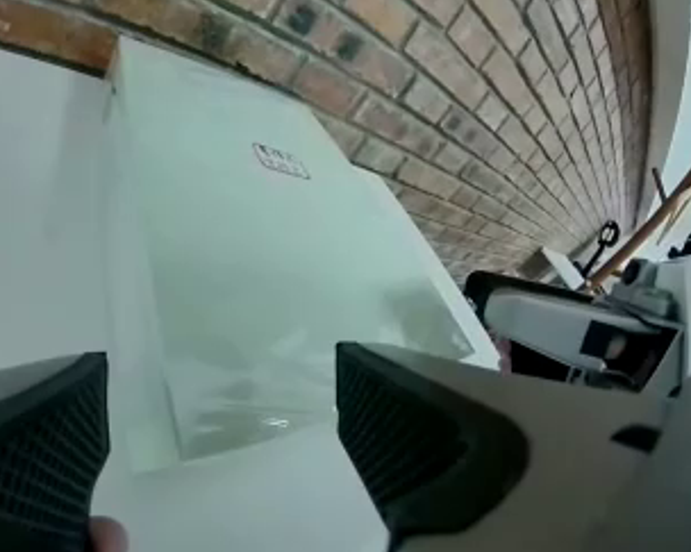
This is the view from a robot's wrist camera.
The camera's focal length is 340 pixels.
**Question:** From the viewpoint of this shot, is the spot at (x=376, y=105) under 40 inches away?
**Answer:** Yes.

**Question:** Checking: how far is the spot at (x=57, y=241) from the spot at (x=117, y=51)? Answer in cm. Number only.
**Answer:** 18.0

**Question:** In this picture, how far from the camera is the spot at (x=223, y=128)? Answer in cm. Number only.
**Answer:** 21.6

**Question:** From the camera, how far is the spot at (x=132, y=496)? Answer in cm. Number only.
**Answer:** 12.6

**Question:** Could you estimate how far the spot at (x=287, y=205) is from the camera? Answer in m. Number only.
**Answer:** 0.168

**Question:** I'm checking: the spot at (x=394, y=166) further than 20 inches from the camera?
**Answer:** Yes.

